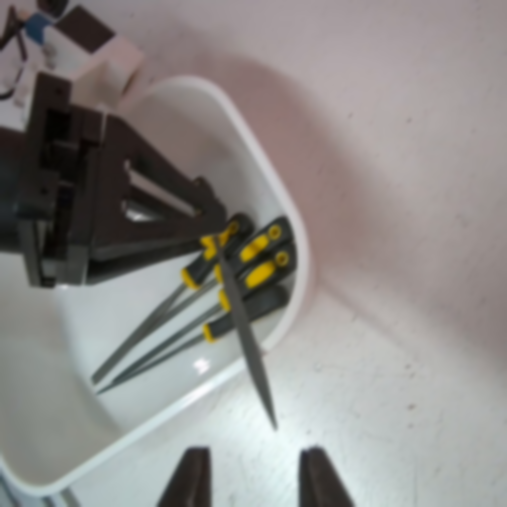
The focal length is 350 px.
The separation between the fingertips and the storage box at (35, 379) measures 24 centimetres.
